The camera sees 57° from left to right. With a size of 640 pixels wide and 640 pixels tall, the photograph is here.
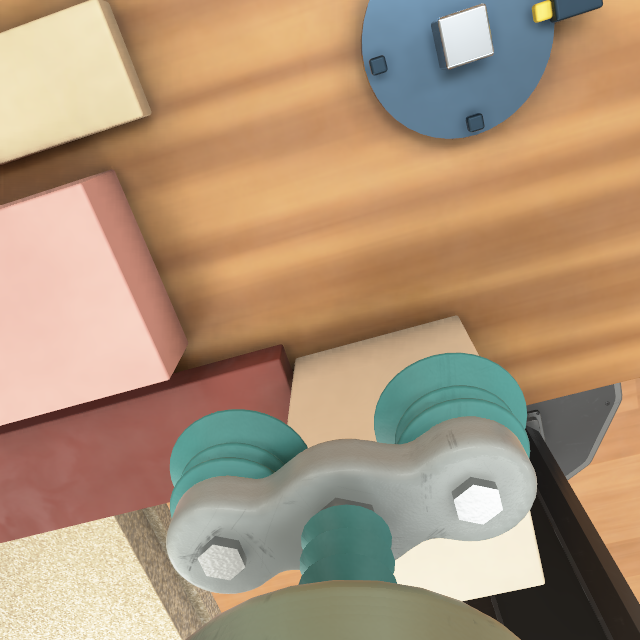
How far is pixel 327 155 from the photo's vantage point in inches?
15.83

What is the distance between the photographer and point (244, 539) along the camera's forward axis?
0.11 m

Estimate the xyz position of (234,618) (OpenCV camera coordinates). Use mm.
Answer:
(-9, 32, 63)

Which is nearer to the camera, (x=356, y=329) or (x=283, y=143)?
(x=283, y=143)

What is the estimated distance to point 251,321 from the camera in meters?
0.45

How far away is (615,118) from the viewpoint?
1.278ft

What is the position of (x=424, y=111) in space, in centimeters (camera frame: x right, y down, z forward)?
(6.6, -13.2, 37.3)

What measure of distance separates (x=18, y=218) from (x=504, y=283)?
1.091ft

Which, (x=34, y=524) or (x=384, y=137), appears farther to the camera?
(x=34, y=524)

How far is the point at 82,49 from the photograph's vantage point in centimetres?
35.9

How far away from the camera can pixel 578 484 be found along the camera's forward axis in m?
1.45

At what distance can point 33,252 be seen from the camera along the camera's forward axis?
37.0 centimetres

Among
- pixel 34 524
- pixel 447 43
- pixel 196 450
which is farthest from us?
pixel 34 524

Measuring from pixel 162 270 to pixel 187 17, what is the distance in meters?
0.17

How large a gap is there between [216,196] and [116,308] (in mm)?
104

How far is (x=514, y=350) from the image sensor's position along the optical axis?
1.496ft

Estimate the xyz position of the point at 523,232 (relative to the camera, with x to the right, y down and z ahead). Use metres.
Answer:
(0.146, -0.063, 0.420)

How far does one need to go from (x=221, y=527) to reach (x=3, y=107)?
36.5 cm

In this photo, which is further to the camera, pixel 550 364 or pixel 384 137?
pixel 550 364

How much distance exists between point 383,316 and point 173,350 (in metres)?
0.16

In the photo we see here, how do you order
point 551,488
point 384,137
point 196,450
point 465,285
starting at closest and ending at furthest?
point 196,450 < point 384,137 < point 465,285 < point 551,488

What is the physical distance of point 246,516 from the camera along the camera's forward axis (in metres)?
0.11

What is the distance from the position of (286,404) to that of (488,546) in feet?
0.57
